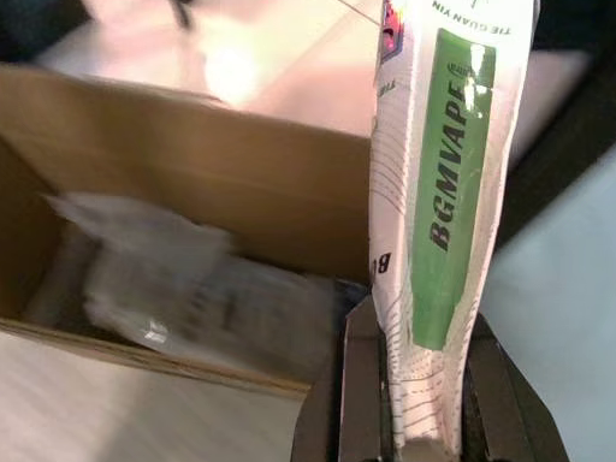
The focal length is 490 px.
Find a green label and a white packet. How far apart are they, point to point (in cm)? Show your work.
Green label: pixel (465, 64), depth ≈ 6.9 cm
White packet: pixel (456, 36), depth ≈ 6.9 cm
Difference in the image plane ≈ 0.4 cm
Depth difference = 6.9 − 6.9 = 0.0 cm
Total distance = √(difference in the image plane² + depth difference²) = √(0.4² + 0.0²) = 0.4 cm
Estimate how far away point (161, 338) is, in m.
0.541
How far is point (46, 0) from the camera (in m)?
0.814
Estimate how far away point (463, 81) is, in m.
0.069
